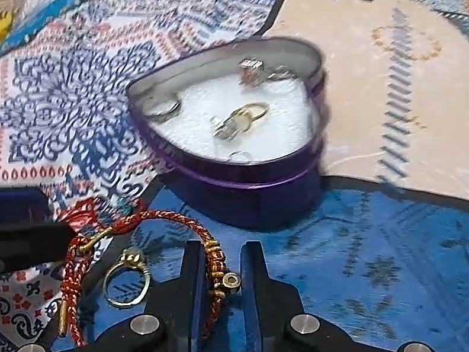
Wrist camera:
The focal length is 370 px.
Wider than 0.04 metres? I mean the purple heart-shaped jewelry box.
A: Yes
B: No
A
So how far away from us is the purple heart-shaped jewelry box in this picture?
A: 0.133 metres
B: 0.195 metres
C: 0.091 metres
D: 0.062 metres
A
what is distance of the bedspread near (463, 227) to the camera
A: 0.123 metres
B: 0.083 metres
A
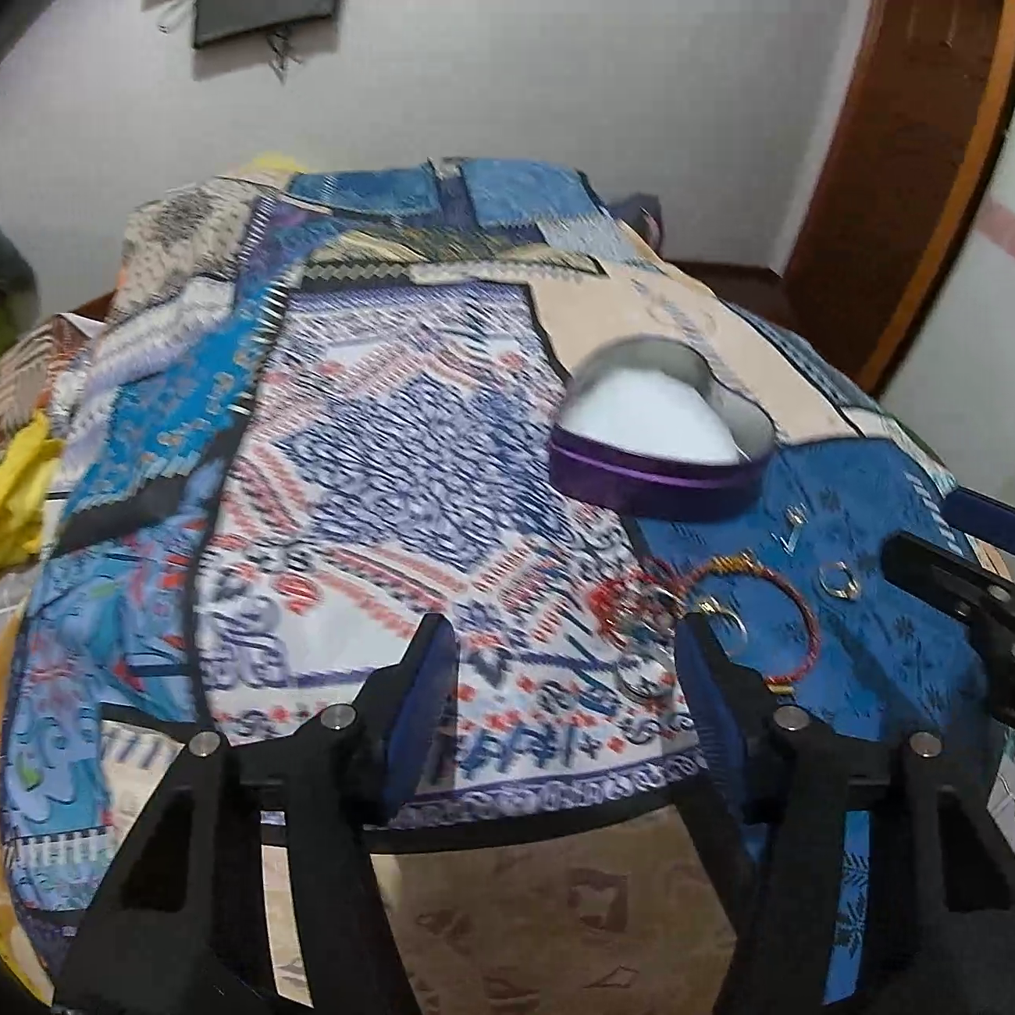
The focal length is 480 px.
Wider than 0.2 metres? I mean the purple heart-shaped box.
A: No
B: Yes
A
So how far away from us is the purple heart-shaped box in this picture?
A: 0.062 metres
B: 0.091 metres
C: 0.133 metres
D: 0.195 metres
D
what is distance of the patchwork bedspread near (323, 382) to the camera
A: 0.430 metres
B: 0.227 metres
B
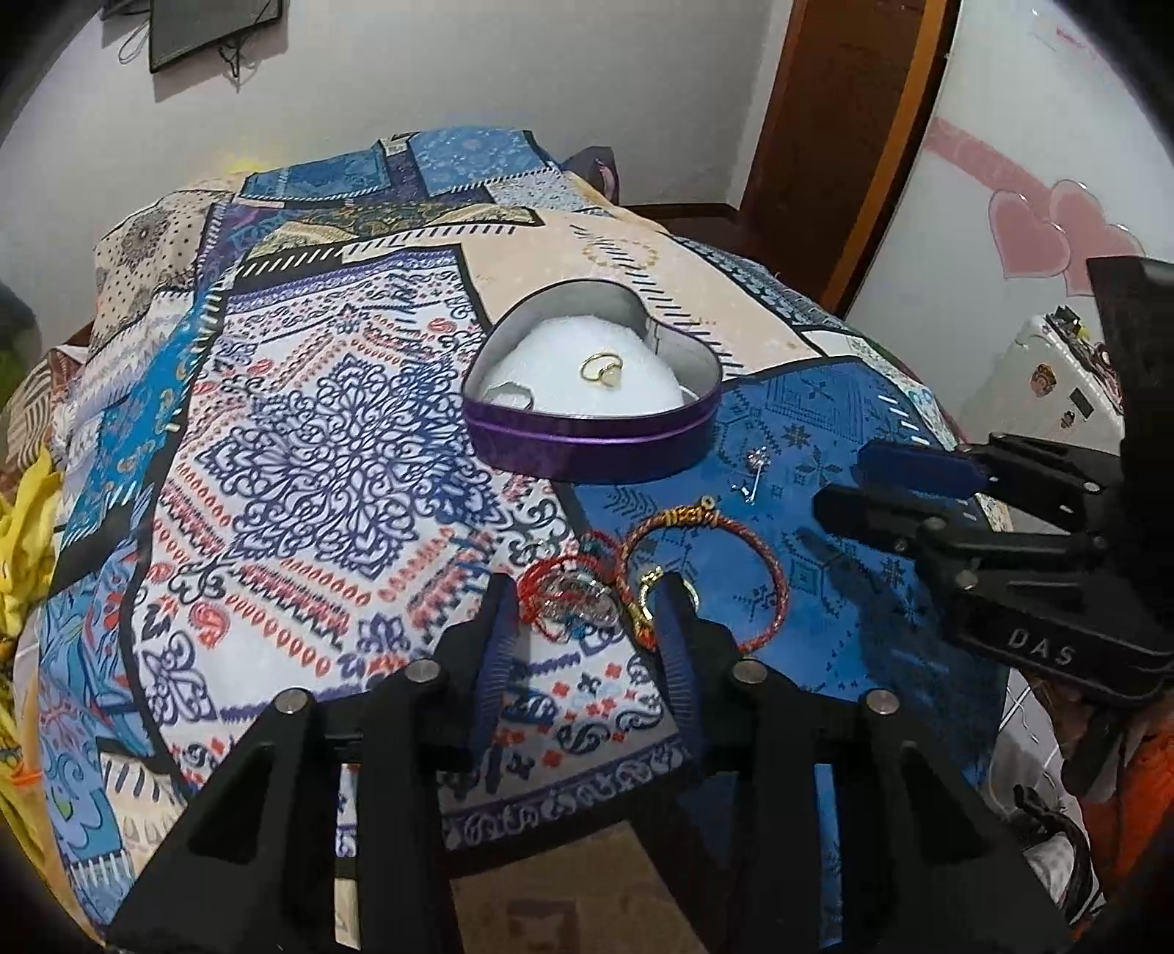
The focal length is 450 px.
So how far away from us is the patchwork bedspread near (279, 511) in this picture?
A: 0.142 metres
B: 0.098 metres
A
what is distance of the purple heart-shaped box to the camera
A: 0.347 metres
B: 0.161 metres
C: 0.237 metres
B
